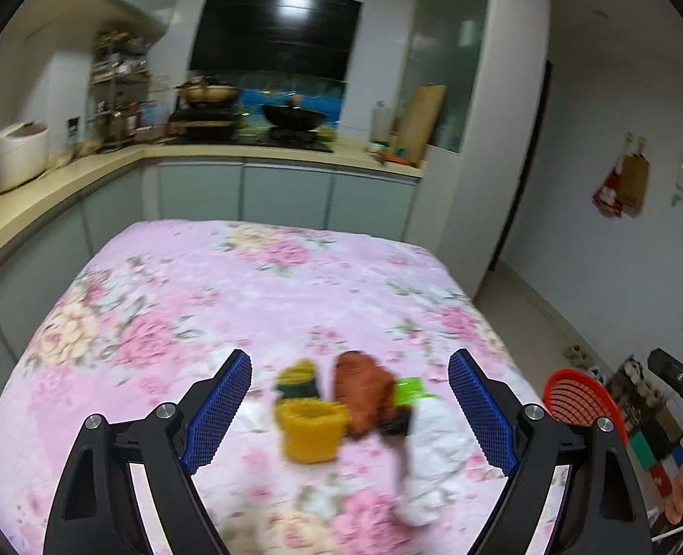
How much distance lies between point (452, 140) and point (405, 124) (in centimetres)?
38.0

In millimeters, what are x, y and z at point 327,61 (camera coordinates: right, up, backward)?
(-80, 1125, -1171)

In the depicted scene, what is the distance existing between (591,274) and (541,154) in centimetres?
107.0

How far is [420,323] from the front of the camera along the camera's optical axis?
1.218ft

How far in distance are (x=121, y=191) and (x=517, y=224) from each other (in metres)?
2.716

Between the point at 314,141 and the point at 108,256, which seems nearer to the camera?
the point at 108,256

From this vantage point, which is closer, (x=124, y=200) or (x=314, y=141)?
(x=124, y=200)

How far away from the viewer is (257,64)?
110.9 centimetres

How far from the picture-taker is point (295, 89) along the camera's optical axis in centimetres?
131.2

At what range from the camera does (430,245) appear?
3.637 ft

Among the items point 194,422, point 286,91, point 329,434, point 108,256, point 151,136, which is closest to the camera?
point 194,422

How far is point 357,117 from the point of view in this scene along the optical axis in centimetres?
146.9

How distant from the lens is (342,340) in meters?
0.329

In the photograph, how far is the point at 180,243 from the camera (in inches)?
16.94

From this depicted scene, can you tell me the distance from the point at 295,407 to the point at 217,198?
3.501ft

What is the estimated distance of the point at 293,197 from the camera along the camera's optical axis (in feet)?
3.636

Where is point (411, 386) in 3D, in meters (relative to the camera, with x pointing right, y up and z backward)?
(0.065, -0.102, -0.245)

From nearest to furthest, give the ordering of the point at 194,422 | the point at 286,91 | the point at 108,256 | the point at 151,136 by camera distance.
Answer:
the point at 194,422
the point at 108,256
the point at 151,136
the point at 286,91

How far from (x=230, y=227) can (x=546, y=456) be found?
1.814ft

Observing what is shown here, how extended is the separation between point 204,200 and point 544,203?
235.2 centimetres

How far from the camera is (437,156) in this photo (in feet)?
3.420

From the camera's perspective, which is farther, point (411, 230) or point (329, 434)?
point (411, 230)

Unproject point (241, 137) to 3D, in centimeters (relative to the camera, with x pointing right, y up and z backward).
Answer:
(-46.1, 64.3, -113.8)
